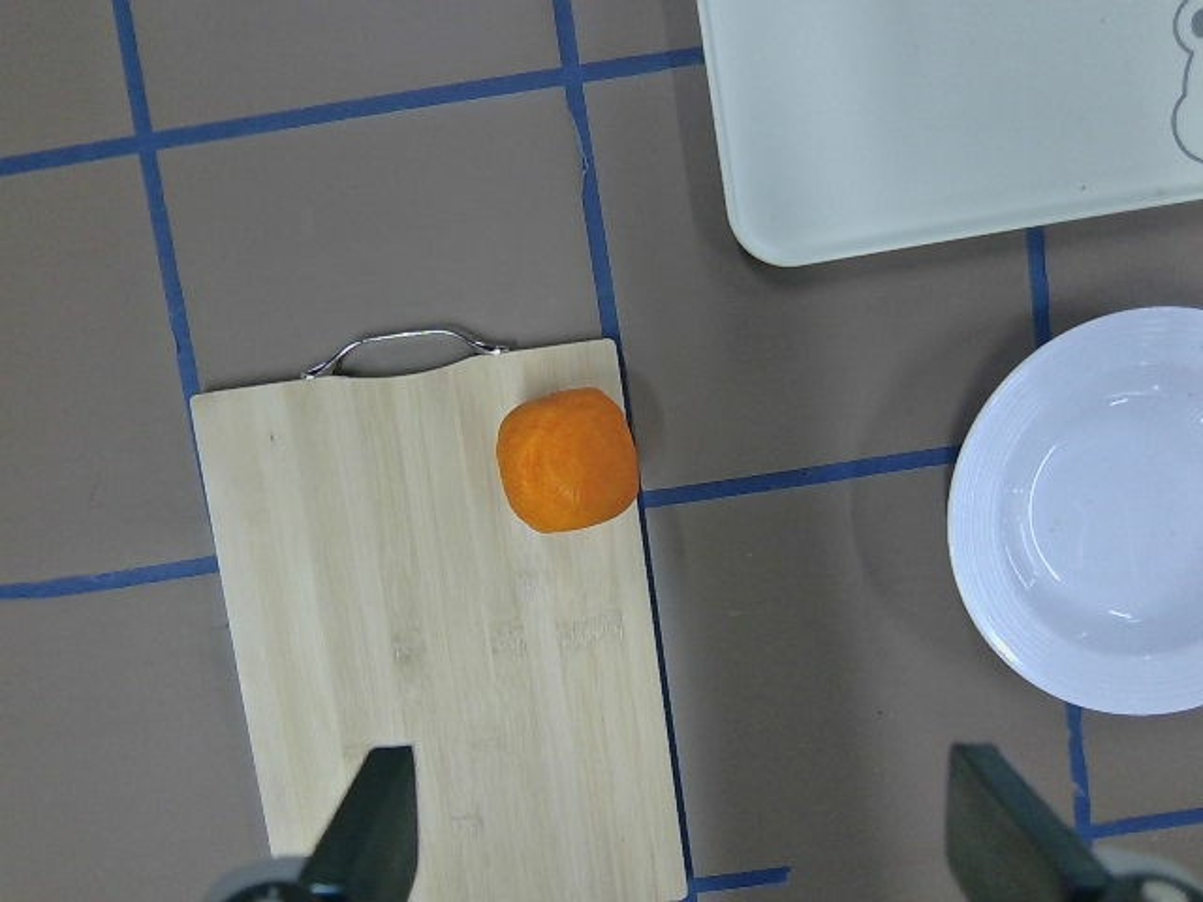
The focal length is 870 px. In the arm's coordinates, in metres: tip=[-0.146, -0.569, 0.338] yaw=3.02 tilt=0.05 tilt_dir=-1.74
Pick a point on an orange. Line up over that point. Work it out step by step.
Orange: pixel (566, 446)
Going straight down, the gripper lands at: (632, 518)
Error right in the image ≈ -0.032 m
Error up in the image ≈ 0.045 m
Image right, in the arm's axes = (cos(yaw), sin(yaw)) = (cos(3.02), sin(3.02)) = (-0.993, 0.121)
Image up, in the arm's axes = (-sin(yaw), cos(yaw)) = (-0.121, -0.993)
Move = error right * image right + error up * image up = -0.032 * (-0.993, 0.121) + 0.045 * (-0.121, -0.993) = (0.026, -0.049) m
New position = tip + move = (-0.146, -0.569) + (0.026, -0.049) = (-0.120, -0.618) m
Distance to move = sqrt(0.026^2 + (-0.049)^2) = 0.055 m
Lined up before moving (within 0.02 m)? 0.055 >= 0.02, so no
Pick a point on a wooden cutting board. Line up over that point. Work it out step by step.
Wooden cutting board: pixel (403, 615)
Going straight down, the gripper lands at: (632, 518)
Error right in the image ≈ -0.132 m
Error up in the image ≈ -0.053 m
Image right, in the arm's axes = (cos(yaw), sin(yaw)) = (cos(3.02), sin(3.02)) = (-0.993, 0.121)
Image up, in the arm's axes = (-sin(yaw), cos(yaw)) = (-0.121, -0.993)
Move = error right * image right + error up * image up = -0.132 * (-0.993, 0.121) + (-0.053) * (-0.121, -0.993) = (0.137, 0.037) m
New position = tip + move = (-0.146, -0.569) + (0.137, 0.037) = (-0.009, -0.532) m
Distance to move = sqrt(0.137^2 + 0.037^2) = 0.142 m
Lined up before moving (within 0.02 m)? 0.142 >= 0.02, so no
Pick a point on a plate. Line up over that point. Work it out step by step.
Plate: pixel (1076, 498)
Going straight down, the gripper lands at: (632, 518)
Error right in the image ≈ 0.250 m
Error up in the image ≈ 0.006 m
Image right, in the arm's axes = (cos(yaw), sin(yaw)) = (cos(3.02), sin(3.02)) = (-0.993, 0.121)
Image up, in the arm's axes = (-sin(yaw), cos(yaw)) = (-0.121, -0.993)
Move = error right * image right + error up * image up = 0.250 * (-0.993, 0.121) + 0.006 * (-0.121, -0.993) = (-0.249, 0.024) m
New position = tip + move = (-0.146, -0.569) + (-0.249, 0.024) = (-0.395, -0.545) m
Distance to move = sqrt((-0.249)^2 + 0.024^2) = 0.250 m
Lined up before moving (within 0.02 m)? 0.250 >= 0.02, so no
